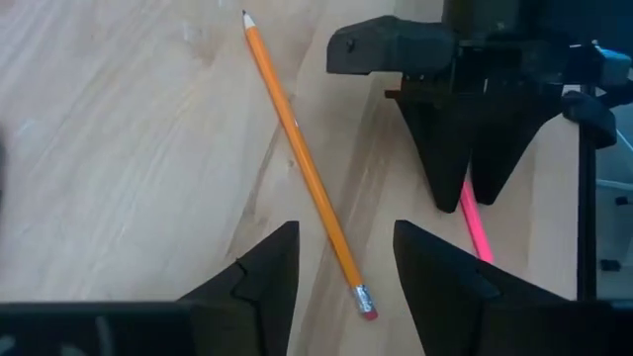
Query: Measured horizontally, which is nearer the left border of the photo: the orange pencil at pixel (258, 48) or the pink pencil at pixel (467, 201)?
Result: the orange pencil
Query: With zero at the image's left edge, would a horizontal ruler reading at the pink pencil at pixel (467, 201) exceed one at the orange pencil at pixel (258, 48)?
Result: yes
